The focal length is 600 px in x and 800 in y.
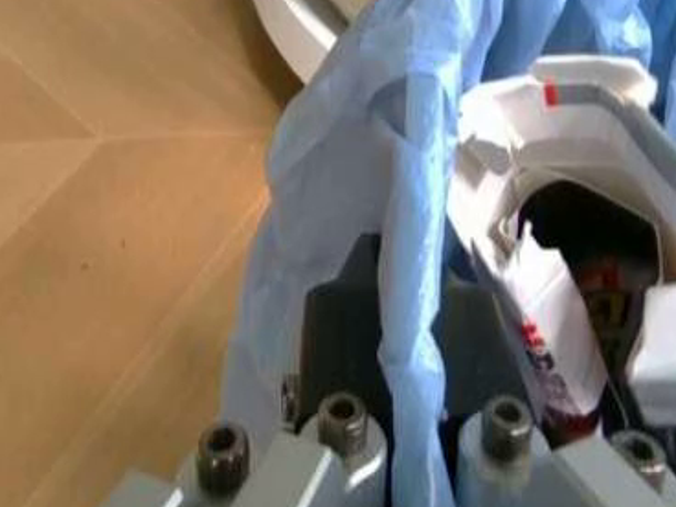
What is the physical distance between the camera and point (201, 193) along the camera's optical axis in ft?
1.788

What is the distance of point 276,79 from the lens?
0.621 meters

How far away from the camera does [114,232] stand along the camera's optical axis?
0.511 m

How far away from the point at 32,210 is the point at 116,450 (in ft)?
0.598

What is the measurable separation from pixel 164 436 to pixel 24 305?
0.139 meters

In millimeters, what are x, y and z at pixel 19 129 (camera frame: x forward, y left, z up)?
(539, 287, 84)

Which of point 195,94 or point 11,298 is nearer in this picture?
point 11,298

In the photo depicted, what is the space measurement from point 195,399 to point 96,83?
26.7cm

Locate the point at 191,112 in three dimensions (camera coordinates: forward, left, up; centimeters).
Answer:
(58.3, 14.2, 10.2)

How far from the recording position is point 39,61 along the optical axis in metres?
0.577

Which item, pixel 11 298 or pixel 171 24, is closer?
pixel 11 298

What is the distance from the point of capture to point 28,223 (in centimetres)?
50.1

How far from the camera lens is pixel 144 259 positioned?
0.505 m

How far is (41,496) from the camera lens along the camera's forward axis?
41.3cm

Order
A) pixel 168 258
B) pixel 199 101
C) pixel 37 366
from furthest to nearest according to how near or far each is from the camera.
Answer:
pixel 199 101 > pixel 168 258 > pixel 37 366

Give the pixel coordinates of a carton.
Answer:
(621, 269)

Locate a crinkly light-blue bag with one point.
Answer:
(529,48)

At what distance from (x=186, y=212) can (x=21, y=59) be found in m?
0.207

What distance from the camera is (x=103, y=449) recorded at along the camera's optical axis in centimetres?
43.3
